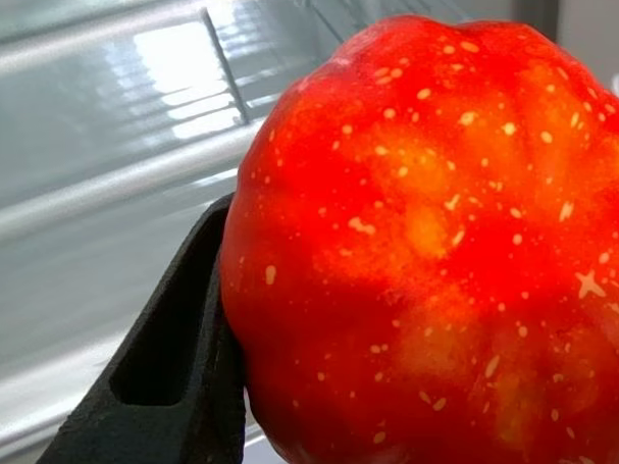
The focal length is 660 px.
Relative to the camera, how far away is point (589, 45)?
0.836 ft

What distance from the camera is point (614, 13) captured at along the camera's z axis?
0.764 feet

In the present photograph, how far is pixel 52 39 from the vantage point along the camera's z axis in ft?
1.04

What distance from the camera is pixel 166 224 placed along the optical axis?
1.409 ft

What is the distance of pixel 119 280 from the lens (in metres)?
0.41

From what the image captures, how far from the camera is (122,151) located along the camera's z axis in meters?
0.45

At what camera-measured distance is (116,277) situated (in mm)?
409

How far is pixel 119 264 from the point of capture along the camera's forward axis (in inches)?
16.33

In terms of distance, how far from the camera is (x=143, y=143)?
1.475 feet
